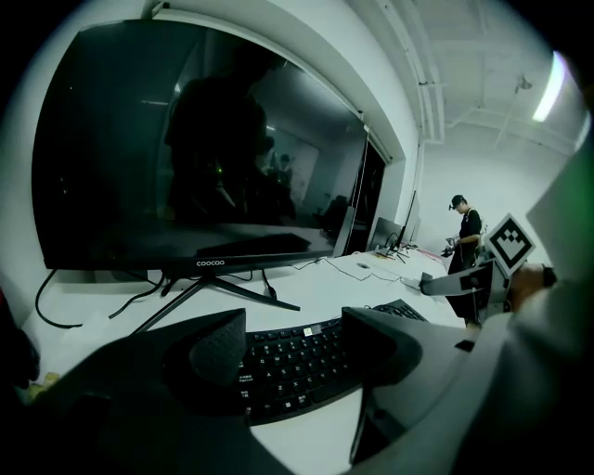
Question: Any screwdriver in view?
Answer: No.

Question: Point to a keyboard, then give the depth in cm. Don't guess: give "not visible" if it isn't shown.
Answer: (298,366), 14.9 centimeters

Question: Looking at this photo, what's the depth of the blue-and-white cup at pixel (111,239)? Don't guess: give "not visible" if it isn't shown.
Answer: not visible

